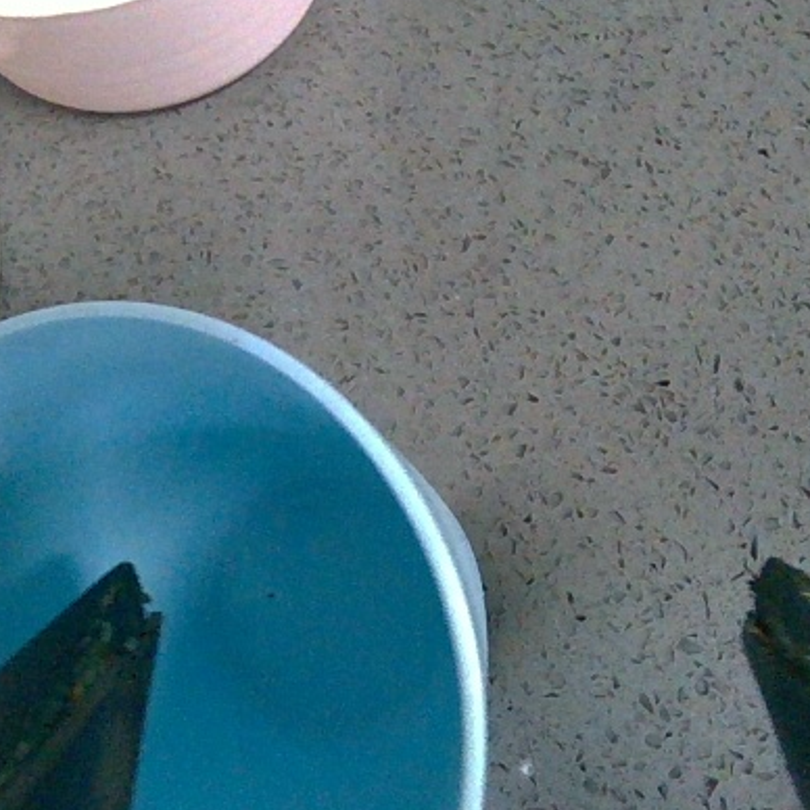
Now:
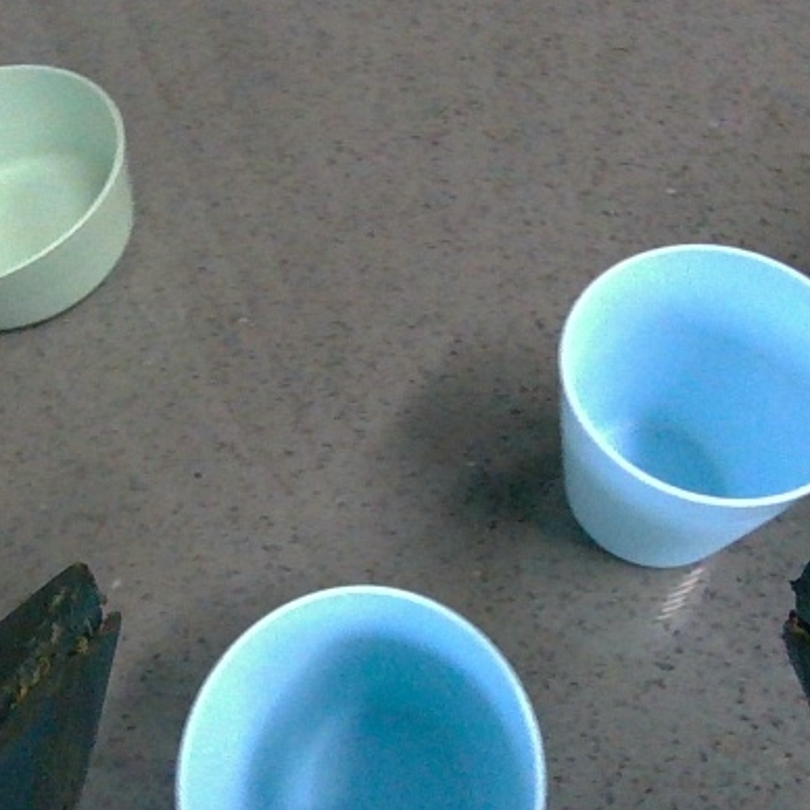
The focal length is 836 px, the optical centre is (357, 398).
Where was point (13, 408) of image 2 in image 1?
out of view
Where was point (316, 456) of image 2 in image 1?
out of view
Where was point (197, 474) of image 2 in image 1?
[762, 152]
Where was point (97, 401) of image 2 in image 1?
[617, 10]
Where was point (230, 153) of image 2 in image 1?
out of view
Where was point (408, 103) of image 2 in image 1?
out of view
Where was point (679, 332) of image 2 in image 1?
out of view
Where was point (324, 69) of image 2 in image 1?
out of view
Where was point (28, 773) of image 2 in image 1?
on the gripper
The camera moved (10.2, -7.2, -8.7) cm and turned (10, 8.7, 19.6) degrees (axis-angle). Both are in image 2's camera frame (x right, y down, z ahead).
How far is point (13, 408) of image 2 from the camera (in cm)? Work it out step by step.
Same point in image 1: out of view, so can't triangulate
Depth by eye ≈ 31.9 cm
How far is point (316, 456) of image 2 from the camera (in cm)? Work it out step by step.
Same point in image 1: out of view, so can't triangulate
Depth by eye ≈ 29.5 cm
